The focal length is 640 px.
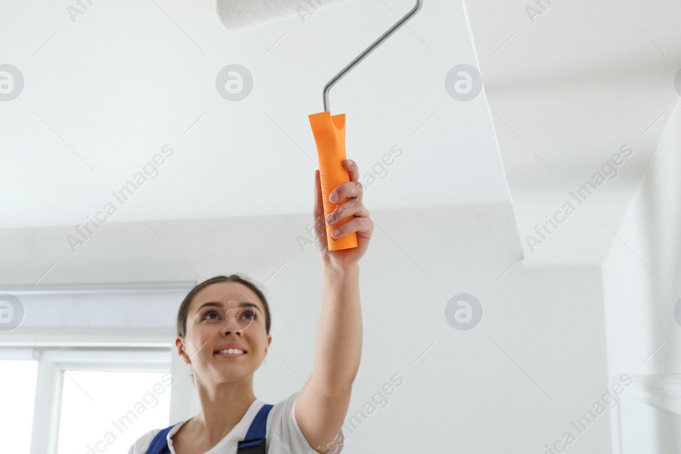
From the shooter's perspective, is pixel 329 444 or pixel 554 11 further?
pixel 329 444

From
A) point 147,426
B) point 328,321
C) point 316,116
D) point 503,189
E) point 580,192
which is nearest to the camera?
point 316,116

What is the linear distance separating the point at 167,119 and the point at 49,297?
1292mm

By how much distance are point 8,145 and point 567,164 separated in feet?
5.02

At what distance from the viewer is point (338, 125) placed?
28.7 inches

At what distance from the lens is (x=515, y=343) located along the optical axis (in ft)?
7.00

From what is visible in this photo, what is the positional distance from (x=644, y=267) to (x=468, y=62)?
541 millimetres

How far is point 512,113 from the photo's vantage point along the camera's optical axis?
0.93 meters

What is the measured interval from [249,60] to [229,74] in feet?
0.25

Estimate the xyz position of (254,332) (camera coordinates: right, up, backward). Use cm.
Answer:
(-17, -21, -130)

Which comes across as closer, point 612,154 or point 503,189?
point 612,154

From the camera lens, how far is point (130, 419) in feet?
8.72

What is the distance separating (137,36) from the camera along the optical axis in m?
1.27

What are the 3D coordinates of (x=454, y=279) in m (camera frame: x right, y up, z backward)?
(0.40, -0.18, -2.23)

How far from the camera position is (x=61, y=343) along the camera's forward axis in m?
2.54

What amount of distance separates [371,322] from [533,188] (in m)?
1.11

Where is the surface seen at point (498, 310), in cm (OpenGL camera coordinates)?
(53, -28, -217)

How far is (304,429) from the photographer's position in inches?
46.1

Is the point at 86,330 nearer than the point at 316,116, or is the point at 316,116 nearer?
the point at 316,116

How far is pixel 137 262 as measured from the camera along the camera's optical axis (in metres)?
2.54

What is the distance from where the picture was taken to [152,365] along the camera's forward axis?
266cm

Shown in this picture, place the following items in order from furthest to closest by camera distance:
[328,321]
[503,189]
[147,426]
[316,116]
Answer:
1. [147,426]
2. [503,189]
3. [328,321]
4. [316,116]

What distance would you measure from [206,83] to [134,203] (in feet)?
3.35
